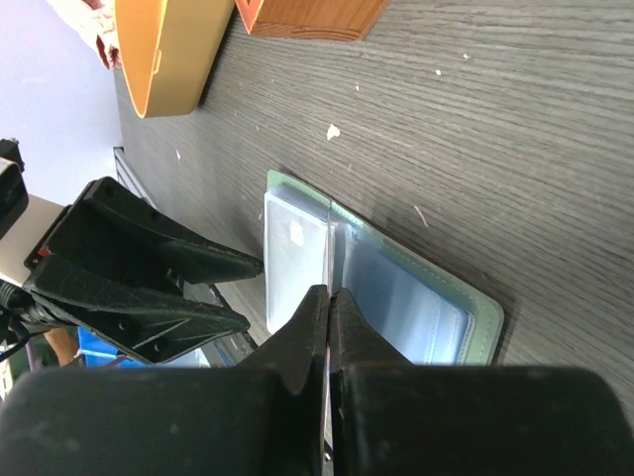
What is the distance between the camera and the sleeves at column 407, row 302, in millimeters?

Its depth is about 163 millimeters.

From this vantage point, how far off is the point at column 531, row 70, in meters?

0.114 meters or so.

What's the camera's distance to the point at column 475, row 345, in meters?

Around 0.142 meters.

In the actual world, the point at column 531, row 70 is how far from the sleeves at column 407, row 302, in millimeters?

Close to 89 millimeters.

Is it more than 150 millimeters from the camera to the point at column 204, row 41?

Yes.

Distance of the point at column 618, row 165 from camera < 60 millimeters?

No.

